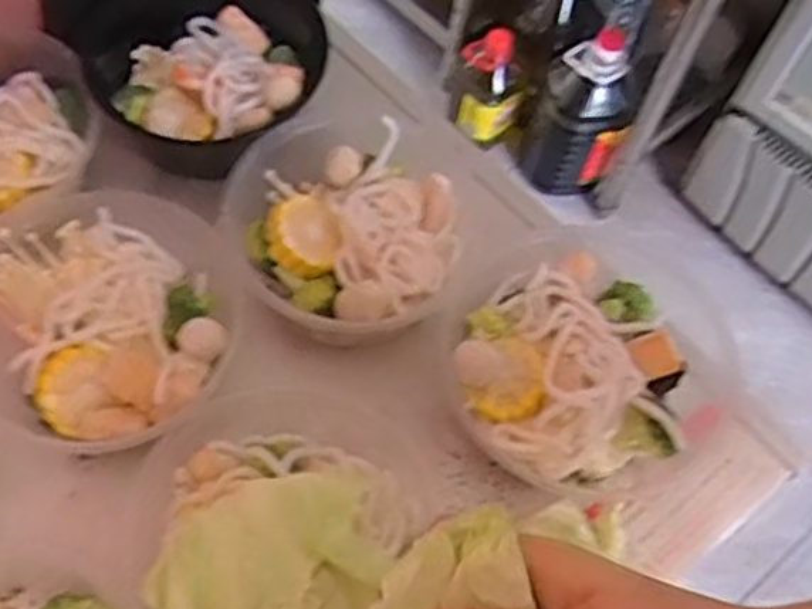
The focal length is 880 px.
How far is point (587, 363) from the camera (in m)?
0.50
